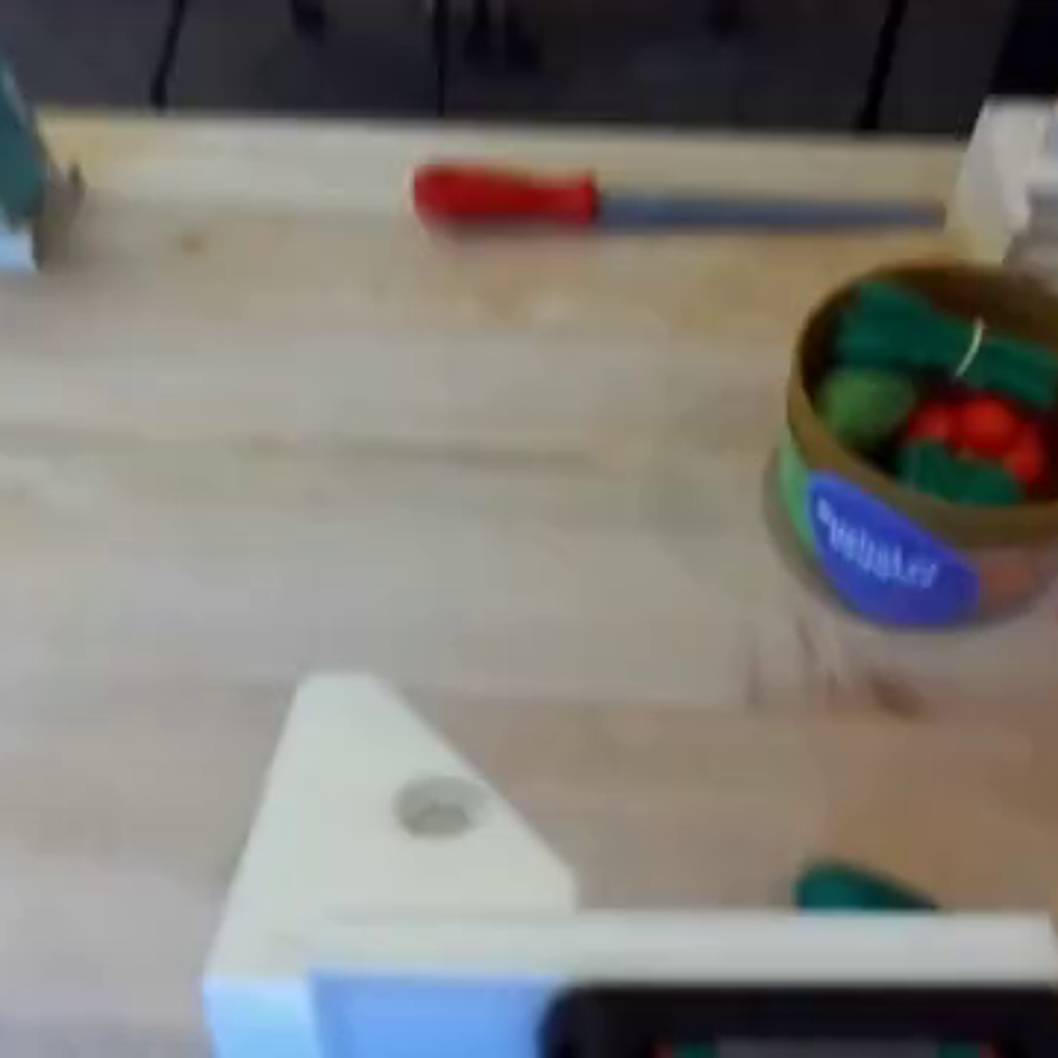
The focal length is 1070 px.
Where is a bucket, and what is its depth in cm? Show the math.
Position in the image: (936, 562)
Edge pixels: (832, 588), (1047, 286)
Size in pixels = √((1047 - 832)² + (588 - 286)²) = 371 px
Physical size ≈ 15.4 cm
Distance = focal length × physical size / size in pixels = 1070 × 15.4 / 371 = 44.4 cm
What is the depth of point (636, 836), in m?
0.408
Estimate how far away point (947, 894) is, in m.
0.396
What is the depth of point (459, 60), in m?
2.308
